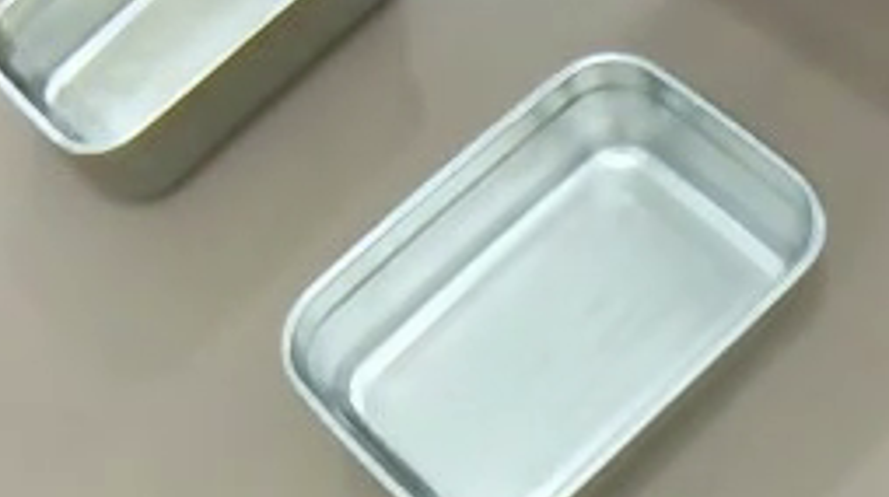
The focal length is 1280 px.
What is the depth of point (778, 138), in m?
0.53
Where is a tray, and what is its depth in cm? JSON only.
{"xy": [565, 278], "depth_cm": 51.1}
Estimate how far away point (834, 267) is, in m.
0.50
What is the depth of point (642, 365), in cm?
49.5
